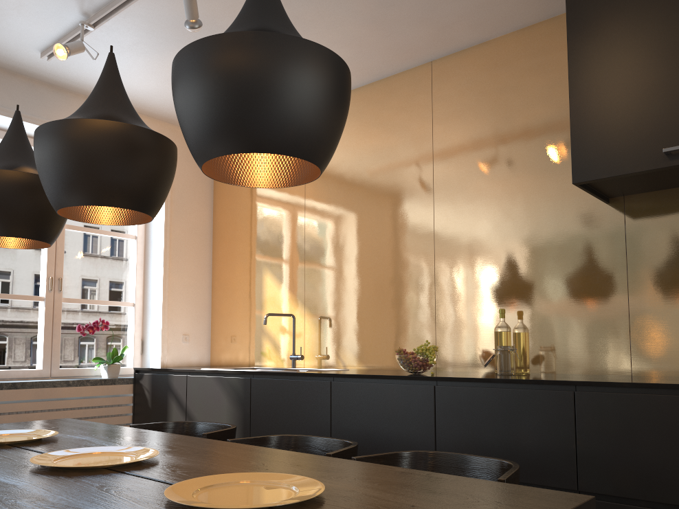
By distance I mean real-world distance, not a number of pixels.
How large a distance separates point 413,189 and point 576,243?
1086mm

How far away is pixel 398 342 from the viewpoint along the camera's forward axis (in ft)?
12.3

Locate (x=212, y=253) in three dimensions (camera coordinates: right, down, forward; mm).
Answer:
(-1052, -3, 5052)

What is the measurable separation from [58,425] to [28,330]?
162 feet

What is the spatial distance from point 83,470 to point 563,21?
10.2 feet

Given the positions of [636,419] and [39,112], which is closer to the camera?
[636,419]

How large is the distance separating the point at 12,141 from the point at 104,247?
5124 cm

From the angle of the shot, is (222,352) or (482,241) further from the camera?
(222,352)

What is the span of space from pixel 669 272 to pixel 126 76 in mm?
3393

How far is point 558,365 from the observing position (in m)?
3.08

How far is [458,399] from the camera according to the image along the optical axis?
265 centimetres

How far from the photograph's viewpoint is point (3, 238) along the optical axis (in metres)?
2.43

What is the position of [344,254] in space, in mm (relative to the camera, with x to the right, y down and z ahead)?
(35, 2, 4113)

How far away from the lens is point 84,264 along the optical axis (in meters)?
49.2

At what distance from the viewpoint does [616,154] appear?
8.46ft

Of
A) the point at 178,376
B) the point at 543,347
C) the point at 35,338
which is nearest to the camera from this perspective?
the point at 543,347

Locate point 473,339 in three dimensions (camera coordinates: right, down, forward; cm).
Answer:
(76, 48, 341)

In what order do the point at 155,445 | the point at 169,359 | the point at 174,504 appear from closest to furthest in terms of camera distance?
the point at 174,504 < the point at 155,445 < the point at 169,359

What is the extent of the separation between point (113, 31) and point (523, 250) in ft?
8.45

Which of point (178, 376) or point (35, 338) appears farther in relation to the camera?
point (35, 338)

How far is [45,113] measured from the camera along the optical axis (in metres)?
4.13

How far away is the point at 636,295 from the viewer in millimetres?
2891

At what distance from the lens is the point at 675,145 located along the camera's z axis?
2.44m
